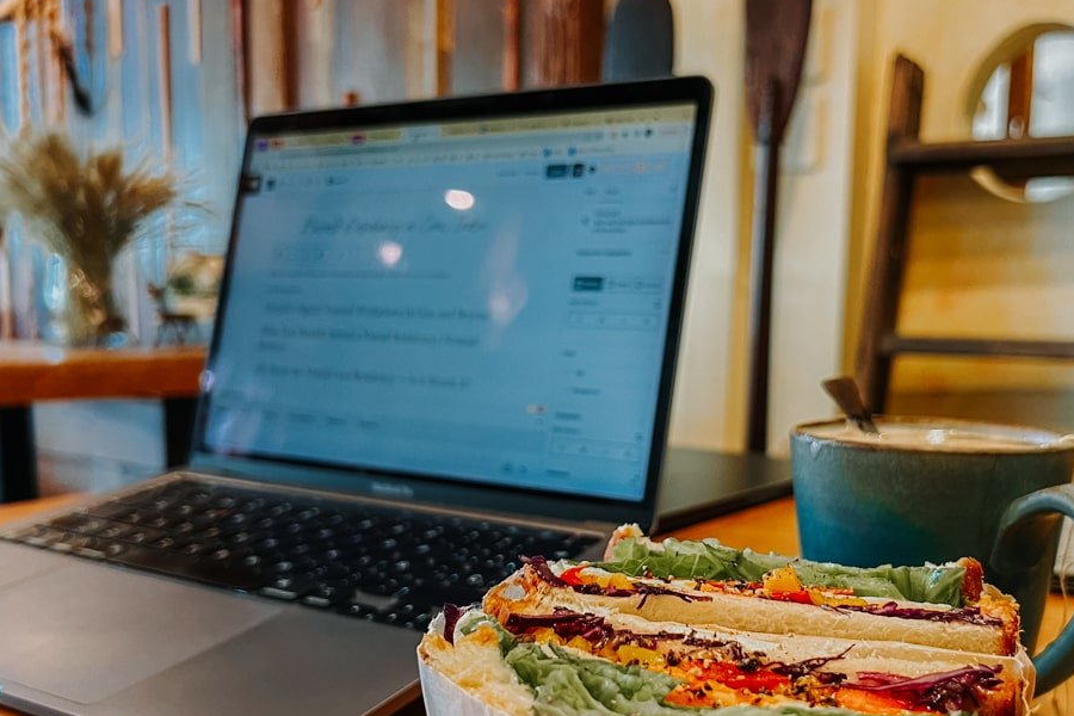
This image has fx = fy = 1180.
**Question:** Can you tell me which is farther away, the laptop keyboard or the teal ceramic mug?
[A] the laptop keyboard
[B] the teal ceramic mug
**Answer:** A

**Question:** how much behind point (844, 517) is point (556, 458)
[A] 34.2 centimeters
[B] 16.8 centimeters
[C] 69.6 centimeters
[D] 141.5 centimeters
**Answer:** B

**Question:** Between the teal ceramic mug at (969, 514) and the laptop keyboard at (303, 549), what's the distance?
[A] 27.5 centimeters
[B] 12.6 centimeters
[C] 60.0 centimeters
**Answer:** A

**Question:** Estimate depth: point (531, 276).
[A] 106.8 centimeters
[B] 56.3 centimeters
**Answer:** B

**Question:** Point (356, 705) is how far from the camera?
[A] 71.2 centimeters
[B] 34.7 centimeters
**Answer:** B

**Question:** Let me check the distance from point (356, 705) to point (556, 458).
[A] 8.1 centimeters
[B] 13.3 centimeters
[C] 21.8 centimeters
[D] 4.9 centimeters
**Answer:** C

